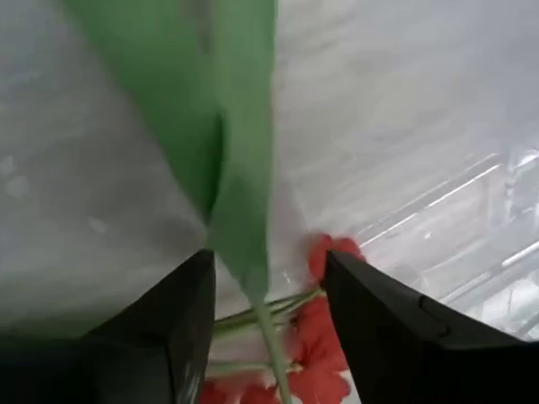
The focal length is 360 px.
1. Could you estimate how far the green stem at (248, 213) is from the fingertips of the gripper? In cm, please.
About 1.7 centimeters from the green stem at (248, 213).
